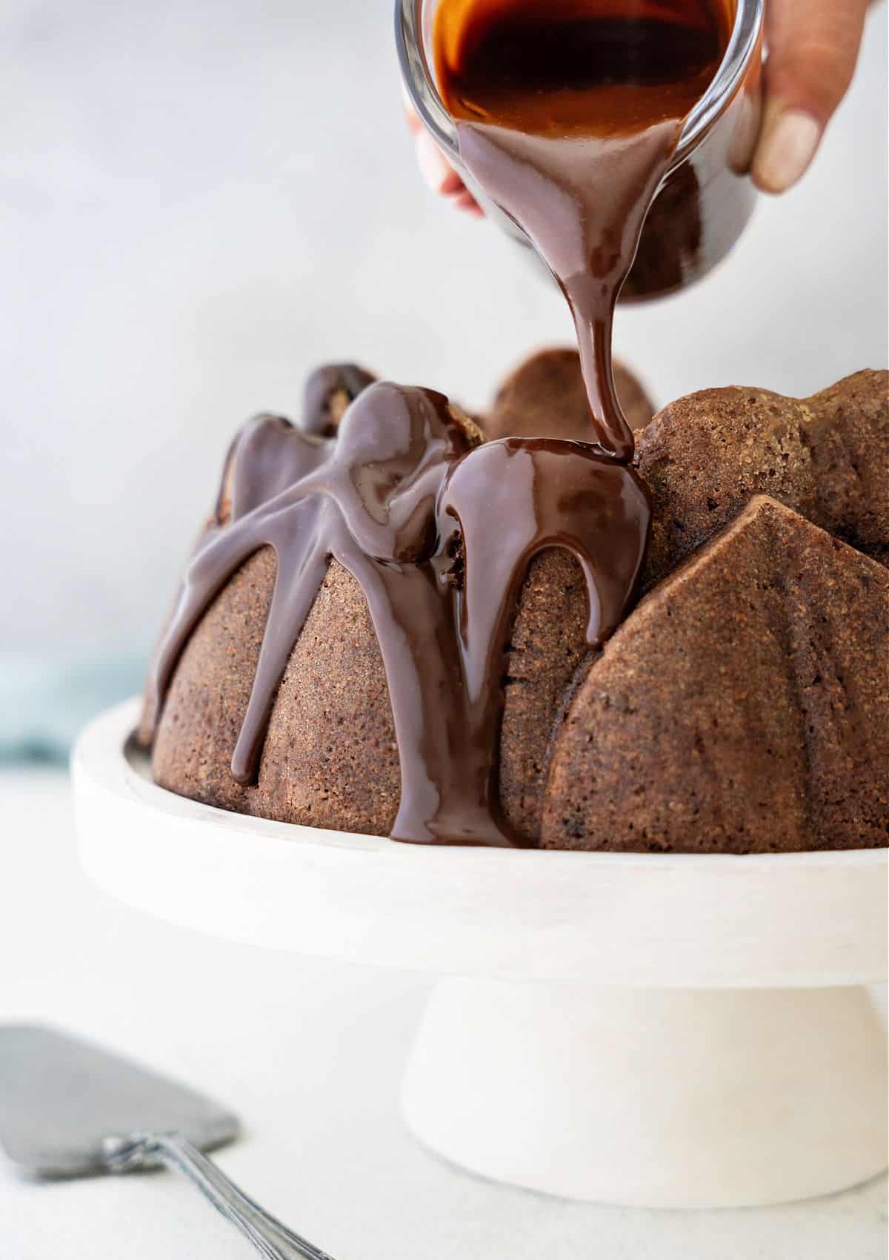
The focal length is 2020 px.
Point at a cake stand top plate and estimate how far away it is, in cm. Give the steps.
Position in the image: (475, 894)
Edges: (78, 838), (884, 945)
Size in the image = √((884 - 78)² + (945 - 838)²) = 813 px
Physical size ≈ 18.1 cm
Depth = focal length × physical size / size in the image = 2020 × 18.1 / 813 = 45.0 cm
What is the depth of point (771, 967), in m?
0.441
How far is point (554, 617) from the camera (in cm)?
48.5
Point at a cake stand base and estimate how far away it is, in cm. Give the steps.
Position in the image: (655, 1089)
Edges: (406, 1078), (885, 1100)
Size in the image = √((885 - 406)² + (1100 - 1078)²) = 480 px
Physical size ≈ 12.7 cm
Depth = focal length × physical size / size in the image = 2020 × 12.7 / 480 = 53.4 cm
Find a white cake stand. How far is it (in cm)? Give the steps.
Position in the image: (558, 986)
Edges: (79, 822), (885, 1092)
Size in the image = √((885 - 79)² + (1092 - 822)²) = 850 px
Physical size ≈ 22.0 cm
Depth = focal length × physical size / size in the image = 2020 × 22.0 / 850 = 52.3 cm
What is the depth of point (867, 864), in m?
0.442
